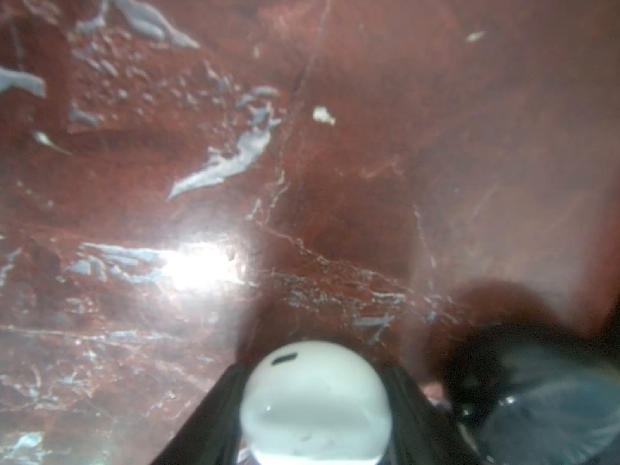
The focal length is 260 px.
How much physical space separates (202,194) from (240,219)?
0.48 inches

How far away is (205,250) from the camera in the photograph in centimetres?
8.1

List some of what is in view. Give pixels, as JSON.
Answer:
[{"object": "lone white case", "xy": [314, 402]}]

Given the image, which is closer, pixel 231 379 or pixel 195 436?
pixel 195 436

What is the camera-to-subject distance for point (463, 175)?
7.0 cm

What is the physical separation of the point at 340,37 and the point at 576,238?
8.4 centimetres

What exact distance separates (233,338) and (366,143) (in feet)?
0.24

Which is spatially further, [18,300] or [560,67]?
[18,300]

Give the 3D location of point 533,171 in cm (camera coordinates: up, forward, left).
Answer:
(1.5, 6.9, -5.9)

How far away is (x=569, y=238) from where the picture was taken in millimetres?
75

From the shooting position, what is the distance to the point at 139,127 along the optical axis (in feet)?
0.23

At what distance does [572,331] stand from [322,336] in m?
0.08

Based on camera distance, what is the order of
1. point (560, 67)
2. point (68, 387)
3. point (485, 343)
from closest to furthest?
1. point (560, 67)
2. point (485, 343)
3. point (68, 387)

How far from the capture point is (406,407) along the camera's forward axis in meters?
0.07

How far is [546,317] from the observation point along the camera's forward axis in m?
0.09

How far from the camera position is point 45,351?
99 millimetres

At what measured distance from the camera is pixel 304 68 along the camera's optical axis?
0.204 feet

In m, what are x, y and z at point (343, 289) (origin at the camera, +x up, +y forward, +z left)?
(-0.017, 0.084, -0.011)
